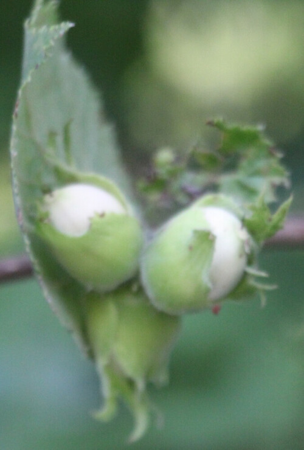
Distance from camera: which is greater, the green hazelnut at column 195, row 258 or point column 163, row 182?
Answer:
point column 163, row 182
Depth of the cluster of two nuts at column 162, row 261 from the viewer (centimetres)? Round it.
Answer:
16 centimetres
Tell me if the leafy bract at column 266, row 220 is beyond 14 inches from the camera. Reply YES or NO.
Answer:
NO
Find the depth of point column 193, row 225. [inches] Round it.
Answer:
6 inches
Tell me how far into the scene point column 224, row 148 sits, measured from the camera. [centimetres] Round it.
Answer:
18 centimetres
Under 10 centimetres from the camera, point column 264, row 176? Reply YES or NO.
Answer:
NO
